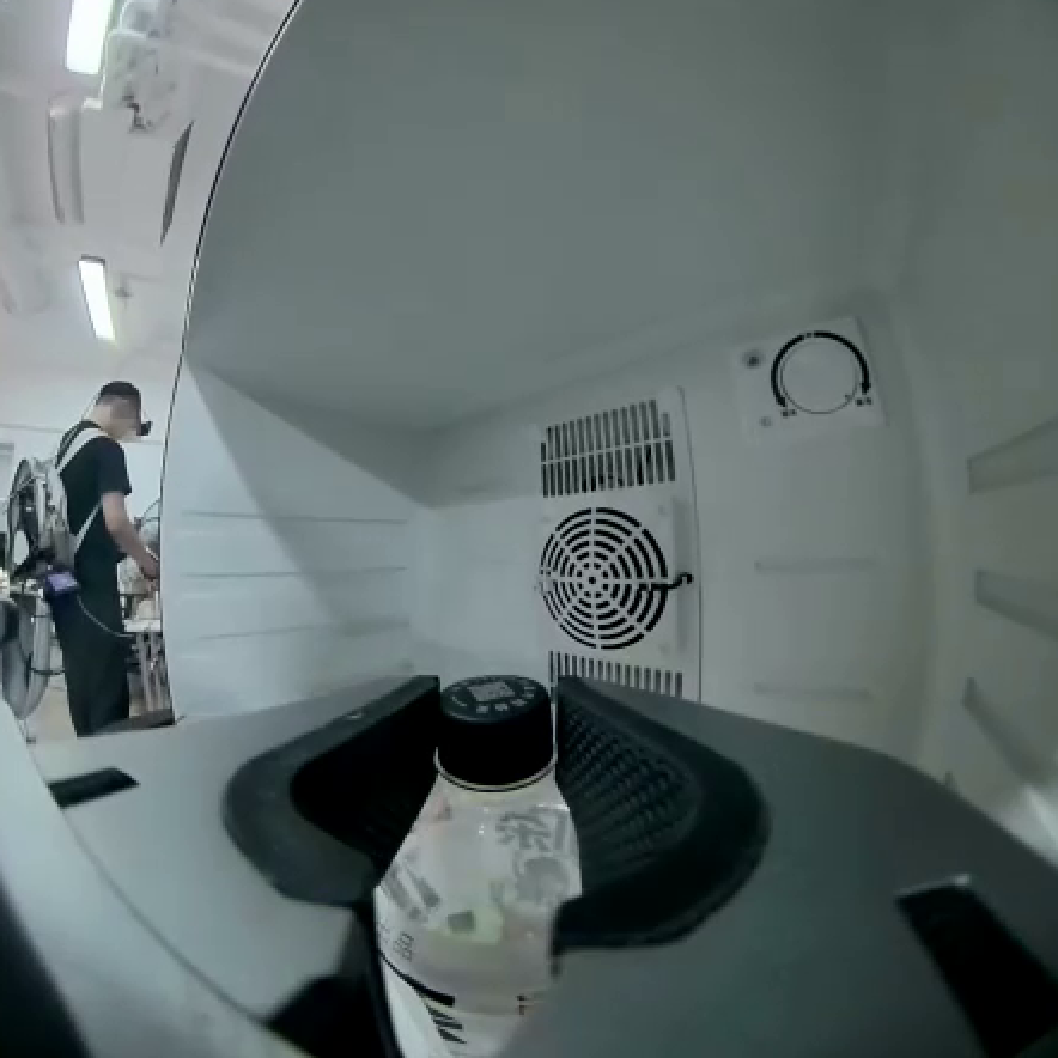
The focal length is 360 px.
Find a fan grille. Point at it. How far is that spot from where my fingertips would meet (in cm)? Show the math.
Where the fingertips would meet: pixel (480, 673), depth ≈ 10.7 cm
Fan grille: pixel (609, 578), depth ≈ 20.0 cm
Forward = object depth - fingertip depth = 20.0 - 10.7 = 9.3 cm
Right of the fingertips ≈ 6.8 cm
Down from the fingertips ≈ -1.1 cm
Straight-line distance = √(forward² + right² + down²) = √(9.3² + 6.8² + (-1.1)²) = 11.6 cm
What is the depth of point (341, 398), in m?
0.249
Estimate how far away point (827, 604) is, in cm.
13.2
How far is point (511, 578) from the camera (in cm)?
25.9
